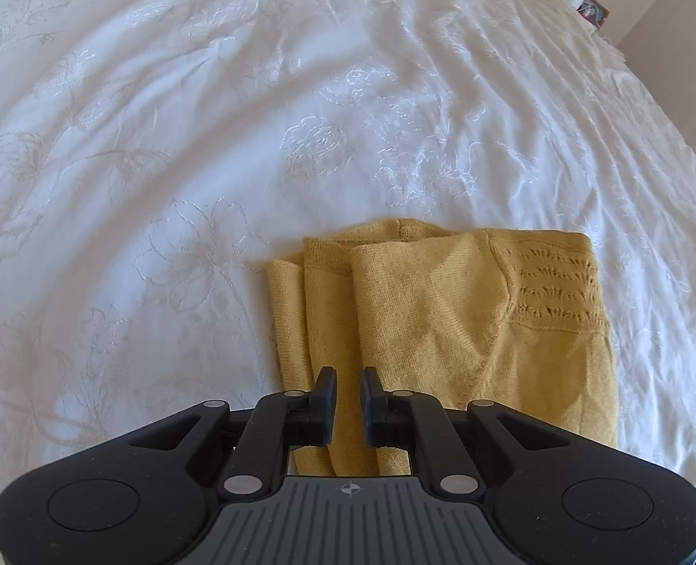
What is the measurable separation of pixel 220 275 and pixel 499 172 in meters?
0.24

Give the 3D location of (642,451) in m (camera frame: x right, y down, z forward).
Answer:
(0.279, 0.157, 0.233)

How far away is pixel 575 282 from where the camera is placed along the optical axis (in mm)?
217

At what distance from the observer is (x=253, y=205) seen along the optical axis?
0.21 m

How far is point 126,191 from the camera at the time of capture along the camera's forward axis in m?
0.19

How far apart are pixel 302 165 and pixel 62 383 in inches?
7.62

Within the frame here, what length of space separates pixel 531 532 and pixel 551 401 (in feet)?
0.58

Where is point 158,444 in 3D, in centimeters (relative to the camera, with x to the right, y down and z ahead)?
(-4.5, 3.8, 7.2)

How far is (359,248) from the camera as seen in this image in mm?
197

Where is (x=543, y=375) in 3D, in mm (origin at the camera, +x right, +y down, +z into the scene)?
(122, 57, 200)

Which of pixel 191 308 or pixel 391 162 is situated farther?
pixel 391 162

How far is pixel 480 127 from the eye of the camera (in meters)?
0.31

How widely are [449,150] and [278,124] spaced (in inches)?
5.50

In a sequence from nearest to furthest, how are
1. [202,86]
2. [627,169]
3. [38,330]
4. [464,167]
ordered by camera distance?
[38,330]
[202,86]
[464,167]
[627,169]

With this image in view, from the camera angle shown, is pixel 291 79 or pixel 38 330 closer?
pixel 38 330

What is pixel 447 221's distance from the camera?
0.25 metres

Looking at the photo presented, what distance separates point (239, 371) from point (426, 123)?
247 millimetres

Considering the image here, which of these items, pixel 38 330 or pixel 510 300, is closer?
pixel 38 330

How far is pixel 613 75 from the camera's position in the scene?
59.9 centimetres

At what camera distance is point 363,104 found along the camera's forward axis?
0.896ft

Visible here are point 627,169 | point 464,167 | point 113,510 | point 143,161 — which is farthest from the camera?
point 627,169

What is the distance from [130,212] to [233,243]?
6.8 centimetres

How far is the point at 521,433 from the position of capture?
0.08 m
